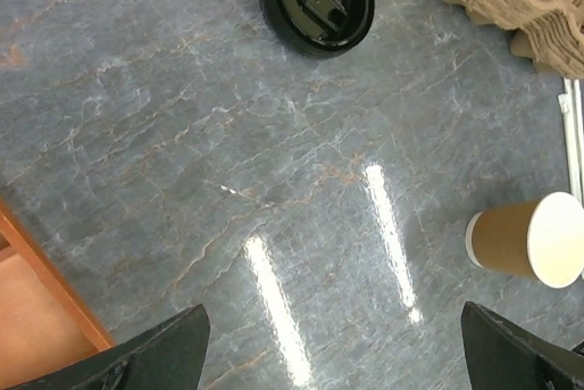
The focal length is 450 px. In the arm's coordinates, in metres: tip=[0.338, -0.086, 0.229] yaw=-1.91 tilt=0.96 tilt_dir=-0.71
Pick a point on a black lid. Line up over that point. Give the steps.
Black lid: at (323, 18)
Going straight down, the gripper lands at: (206, 281)
Error right in the picture ≈ 0.088 m
Error up in the picture ≈ 0.212 m
Picture right, in the arm's axes = (cos(yaw), sin(yaw)) = (cos(-1.91), sin(-1.91)) = (-0.333, -0.943)
Picture up, in the arm's axes = (-sin(yaw), cos(yaw)) = (0.943, -0.333)
Move = error right · picture right + error up · picture up = 0.088 · (-0.333, -0.943) + 0.212 · (0.943, -0.333) = (0.171, -0.154) m
New position = tip + move = (0.338, -0.086) + (0.171, -0.154) = (0.509, -0.240) m
Length of the move = √(0.171² + (-0.154)²) = 0.230 m
Lined up before moving (within 0.02 m)? 0.230 ≥ 0.02, so no
